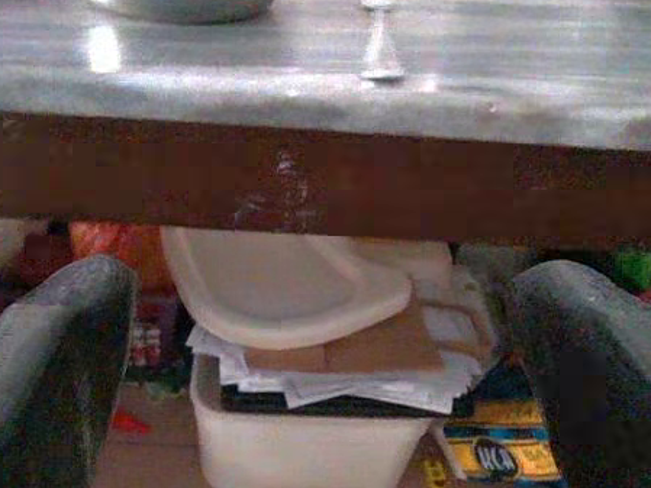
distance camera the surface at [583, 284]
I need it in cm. The surface at [583, 284] sits about 9.1 cm away.
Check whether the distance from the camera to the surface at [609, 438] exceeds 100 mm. No
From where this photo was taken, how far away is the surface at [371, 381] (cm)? I'd estimate 73.9 cm.
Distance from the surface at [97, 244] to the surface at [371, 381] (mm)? About 433 mm apart.
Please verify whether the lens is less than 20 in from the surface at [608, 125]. Yes
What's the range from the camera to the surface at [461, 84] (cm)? Close to 26.8 cm.
